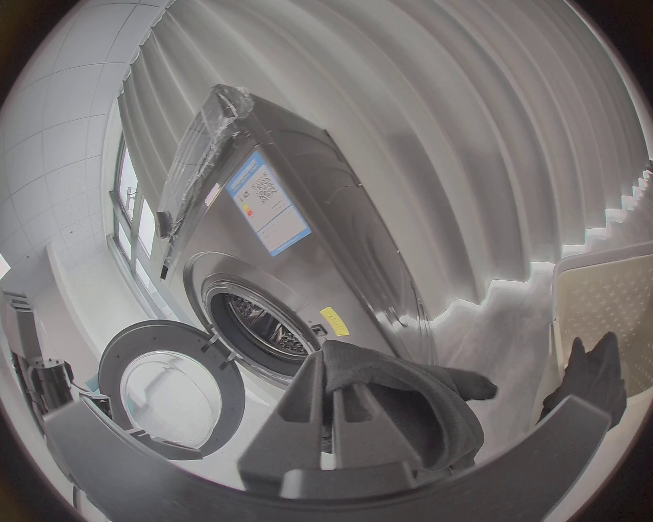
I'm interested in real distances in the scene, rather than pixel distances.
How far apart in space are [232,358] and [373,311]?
49.0 cm

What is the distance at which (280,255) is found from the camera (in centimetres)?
21.5

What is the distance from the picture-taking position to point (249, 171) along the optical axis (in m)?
0.176

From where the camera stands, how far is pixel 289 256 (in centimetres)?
21.1

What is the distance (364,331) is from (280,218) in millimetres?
182

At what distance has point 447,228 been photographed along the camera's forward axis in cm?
52.0

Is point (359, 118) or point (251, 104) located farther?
point (359, 118)

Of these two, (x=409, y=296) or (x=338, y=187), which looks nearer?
(x=338, y=187)

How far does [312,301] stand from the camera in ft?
0.771

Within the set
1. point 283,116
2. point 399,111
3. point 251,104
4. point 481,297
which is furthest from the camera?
point 481,297

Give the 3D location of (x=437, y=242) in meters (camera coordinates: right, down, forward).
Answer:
(0.408, -0.065, 0.583)

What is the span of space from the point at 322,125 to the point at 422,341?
2.247 feet

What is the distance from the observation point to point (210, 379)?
399 millimetres

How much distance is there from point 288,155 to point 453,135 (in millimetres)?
570

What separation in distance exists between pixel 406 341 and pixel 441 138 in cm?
59.6

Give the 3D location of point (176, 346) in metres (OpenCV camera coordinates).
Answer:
(-0.418, 0.240, 0.367)

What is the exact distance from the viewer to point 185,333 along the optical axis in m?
0.392

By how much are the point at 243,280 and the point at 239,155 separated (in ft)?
0.645

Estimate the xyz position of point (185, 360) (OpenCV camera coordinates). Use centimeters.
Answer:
(-39.7, 28.3, 36.8)

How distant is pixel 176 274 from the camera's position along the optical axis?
36.6cm

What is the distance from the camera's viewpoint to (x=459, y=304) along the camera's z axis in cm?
63.8

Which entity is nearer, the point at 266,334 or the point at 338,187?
the point at 338,187

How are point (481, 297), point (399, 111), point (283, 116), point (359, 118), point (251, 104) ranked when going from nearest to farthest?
point (251, 104) < point (283, 116) < point (399, 111) < point (359, 118) < point (481, 297)
